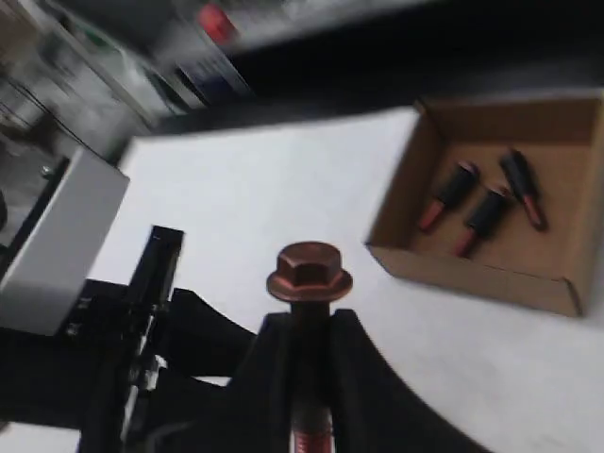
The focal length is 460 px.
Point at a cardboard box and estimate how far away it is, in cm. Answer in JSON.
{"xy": [545, 261], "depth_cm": 34.1}
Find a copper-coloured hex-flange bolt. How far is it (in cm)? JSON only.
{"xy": [309, 278], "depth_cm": 10.2}
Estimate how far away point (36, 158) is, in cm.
245.2
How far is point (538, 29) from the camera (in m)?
0.477
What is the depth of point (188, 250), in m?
0.573
